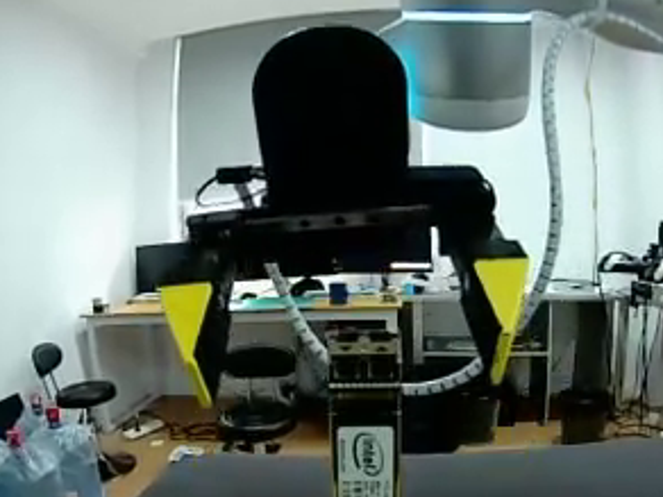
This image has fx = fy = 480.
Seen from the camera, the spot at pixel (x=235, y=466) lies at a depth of 534mm.
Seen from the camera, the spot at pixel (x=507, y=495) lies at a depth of 416mm.
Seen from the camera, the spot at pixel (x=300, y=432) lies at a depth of 2368mm.
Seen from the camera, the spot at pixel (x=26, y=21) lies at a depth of 2016mm.
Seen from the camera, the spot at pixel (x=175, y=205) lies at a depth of 3190mm.
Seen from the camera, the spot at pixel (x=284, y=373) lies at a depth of 2036mm.
